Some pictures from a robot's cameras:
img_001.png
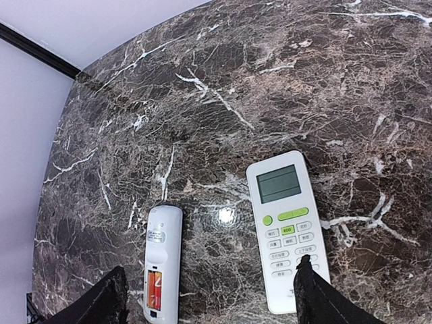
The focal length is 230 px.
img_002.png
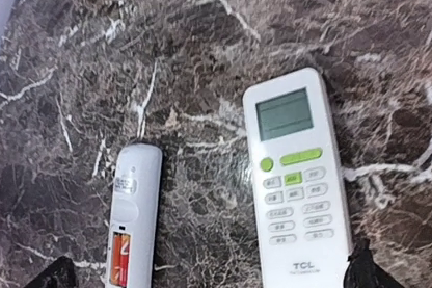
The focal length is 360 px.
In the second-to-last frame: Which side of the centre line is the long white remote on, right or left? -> right
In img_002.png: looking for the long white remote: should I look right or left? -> right
